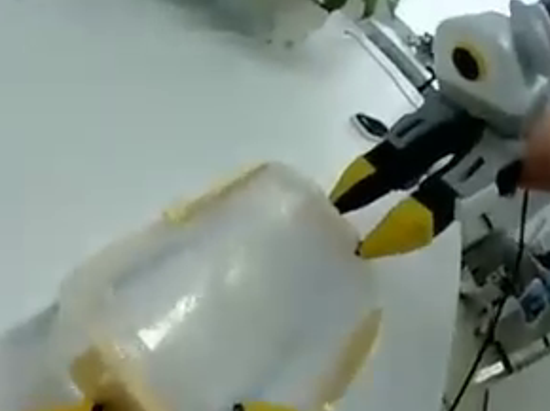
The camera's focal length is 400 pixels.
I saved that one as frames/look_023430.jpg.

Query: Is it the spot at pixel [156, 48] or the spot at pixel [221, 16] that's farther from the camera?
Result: spot at pixel [221, 16]
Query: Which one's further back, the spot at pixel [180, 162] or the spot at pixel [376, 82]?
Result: spot at pixel [376, 82]
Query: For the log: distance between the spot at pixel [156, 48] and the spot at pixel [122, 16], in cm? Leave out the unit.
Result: 6.3
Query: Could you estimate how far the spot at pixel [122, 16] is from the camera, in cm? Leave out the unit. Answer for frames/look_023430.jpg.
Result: 38.8
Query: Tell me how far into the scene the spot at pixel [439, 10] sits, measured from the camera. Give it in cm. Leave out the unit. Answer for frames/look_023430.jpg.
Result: 480.5
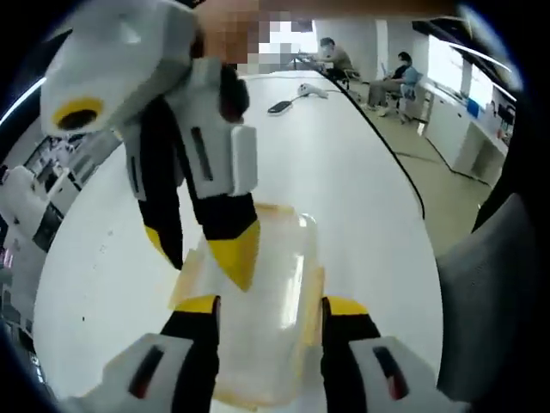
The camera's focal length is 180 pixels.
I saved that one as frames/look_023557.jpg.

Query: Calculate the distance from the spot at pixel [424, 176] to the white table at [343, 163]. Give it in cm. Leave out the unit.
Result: 199.1
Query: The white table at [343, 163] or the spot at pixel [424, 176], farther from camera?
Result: spot at pixel [424, 176]
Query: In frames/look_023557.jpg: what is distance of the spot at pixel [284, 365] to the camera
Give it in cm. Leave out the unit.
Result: 14.0
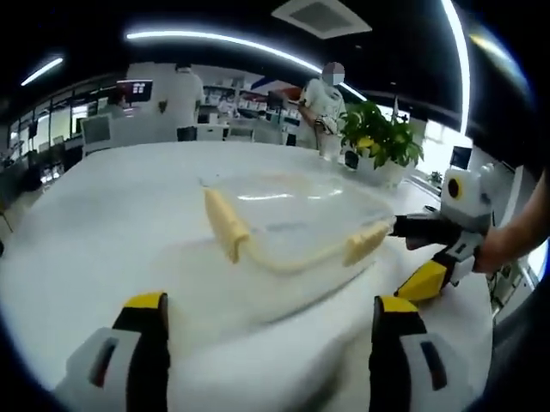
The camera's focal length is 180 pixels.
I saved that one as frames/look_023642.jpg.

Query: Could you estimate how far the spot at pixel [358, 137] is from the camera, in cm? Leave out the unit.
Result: 56.0
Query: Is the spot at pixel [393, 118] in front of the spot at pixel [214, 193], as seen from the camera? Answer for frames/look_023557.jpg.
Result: no
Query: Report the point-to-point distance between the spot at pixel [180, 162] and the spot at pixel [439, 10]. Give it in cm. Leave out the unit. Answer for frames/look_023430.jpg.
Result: 578.5
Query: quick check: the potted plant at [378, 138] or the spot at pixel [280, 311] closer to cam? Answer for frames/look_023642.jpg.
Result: spot at pixel [280, 311]
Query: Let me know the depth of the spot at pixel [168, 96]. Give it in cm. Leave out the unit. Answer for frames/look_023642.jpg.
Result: 157.1
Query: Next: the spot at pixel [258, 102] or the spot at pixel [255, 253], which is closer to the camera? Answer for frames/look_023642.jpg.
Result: spot at pixel [255, 253]
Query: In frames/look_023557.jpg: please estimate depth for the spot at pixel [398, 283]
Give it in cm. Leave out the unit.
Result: 17.4
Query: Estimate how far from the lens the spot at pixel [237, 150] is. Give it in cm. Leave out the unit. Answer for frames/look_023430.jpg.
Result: 36.5
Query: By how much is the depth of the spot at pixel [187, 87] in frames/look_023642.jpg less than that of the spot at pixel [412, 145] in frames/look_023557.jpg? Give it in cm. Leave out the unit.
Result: 29.8
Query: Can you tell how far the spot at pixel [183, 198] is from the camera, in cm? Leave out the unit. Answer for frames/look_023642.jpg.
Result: 26.6
